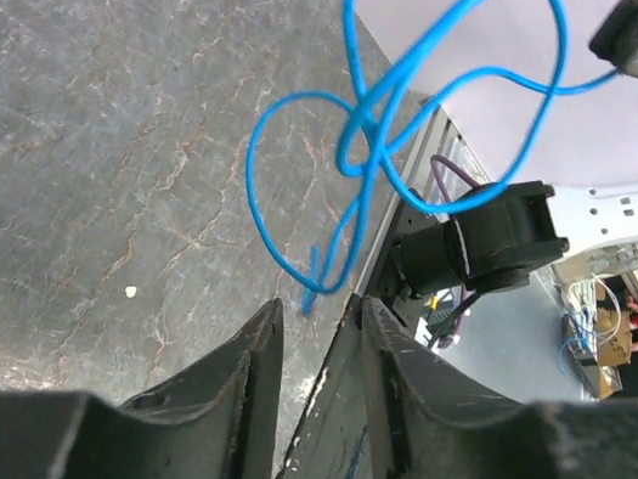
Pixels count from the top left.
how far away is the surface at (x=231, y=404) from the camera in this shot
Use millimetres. Roughly 74mm.
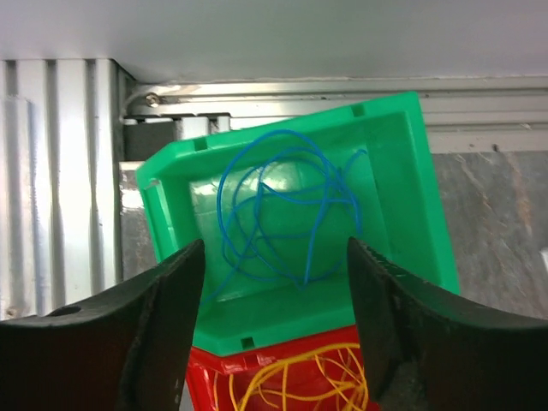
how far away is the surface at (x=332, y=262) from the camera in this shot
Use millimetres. Roughly 260mm.
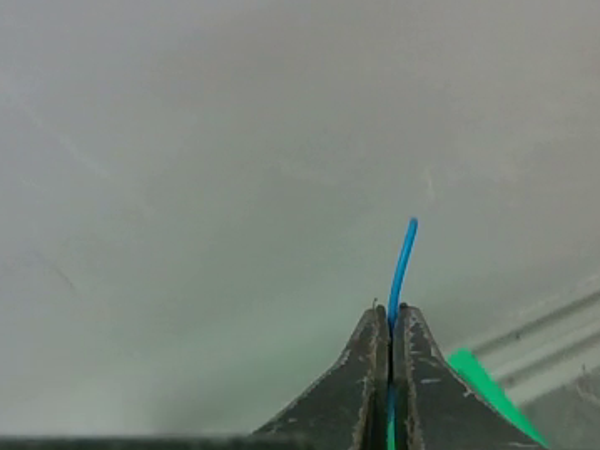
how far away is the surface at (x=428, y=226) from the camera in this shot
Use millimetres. Roughly 361mm.
